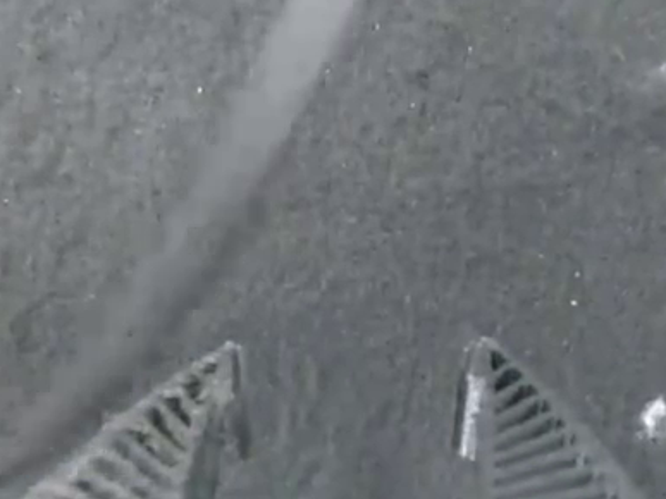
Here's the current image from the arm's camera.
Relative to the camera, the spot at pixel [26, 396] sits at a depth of 0.155m.
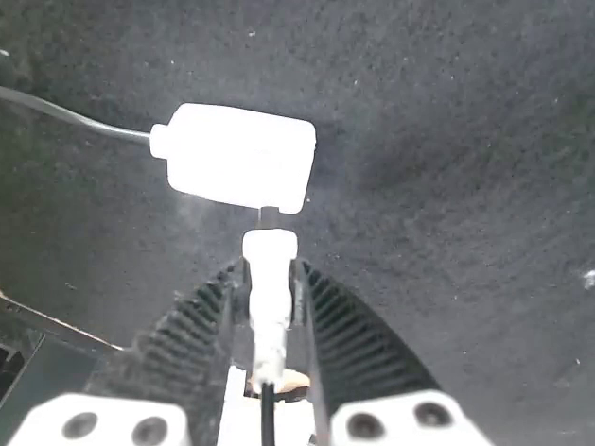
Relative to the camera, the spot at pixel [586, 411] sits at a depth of 0.253m.
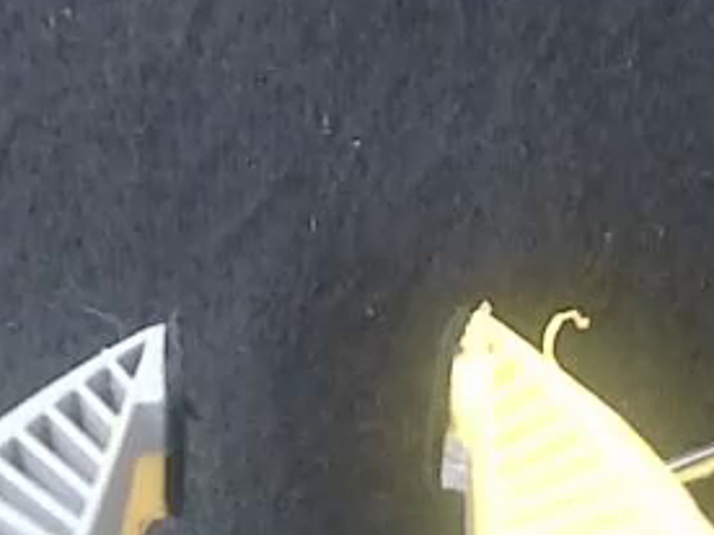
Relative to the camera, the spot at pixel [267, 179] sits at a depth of 0.156m.
